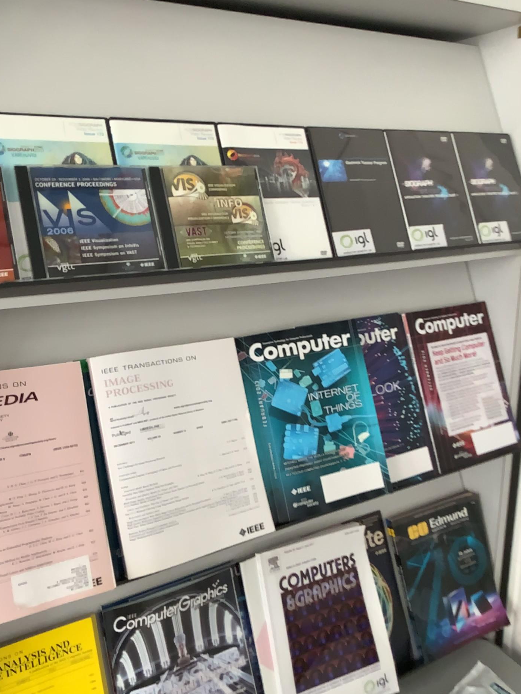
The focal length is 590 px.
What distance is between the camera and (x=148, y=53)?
74cm

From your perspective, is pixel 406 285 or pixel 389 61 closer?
pixel 389 61

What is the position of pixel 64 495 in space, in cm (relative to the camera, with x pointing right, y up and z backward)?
(-23, -18, -71)

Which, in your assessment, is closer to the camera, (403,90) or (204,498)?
(204,498)

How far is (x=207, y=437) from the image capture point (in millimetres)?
803

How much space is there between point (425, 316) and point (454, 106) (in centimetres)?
35

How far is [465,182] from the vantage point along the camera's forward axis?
0.93 meters

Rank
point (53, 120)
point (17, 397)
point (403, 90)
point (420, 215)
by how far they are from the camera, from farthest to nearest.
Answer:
1. point (403, 90)
2. point (420, 215)
3. point (17, 397)
4. point (53, 120)

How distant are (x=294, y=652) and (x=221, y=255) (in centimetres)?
65

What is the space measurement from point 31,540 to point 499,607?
943mm

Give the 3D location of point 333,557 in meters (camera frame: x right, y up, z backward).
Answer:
(0.13, -0.36, -1.02)

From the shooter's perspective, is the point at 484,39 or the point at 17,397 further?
the point at 484,39

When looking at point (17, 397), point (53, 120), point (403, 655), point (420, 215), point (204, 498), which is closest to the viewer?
point (53, 120)

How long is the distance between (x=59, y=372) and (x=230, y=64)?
1.52ft

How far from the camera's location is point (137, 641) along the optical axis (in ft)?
2.83

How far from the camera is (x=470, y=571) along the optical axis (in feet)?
3.78

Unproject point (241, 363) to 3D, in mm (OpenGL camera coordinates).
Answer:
(-28, -25, -867)

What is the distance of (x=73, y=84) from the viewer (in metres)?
0.68

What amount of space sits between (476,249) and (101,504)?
659mm

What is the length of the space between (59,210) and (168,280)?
14 cm

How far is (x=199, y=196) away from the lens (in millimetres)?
706

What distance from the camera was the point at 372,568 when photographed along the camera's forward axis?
109cm

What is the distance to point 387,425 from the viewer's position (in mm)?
952
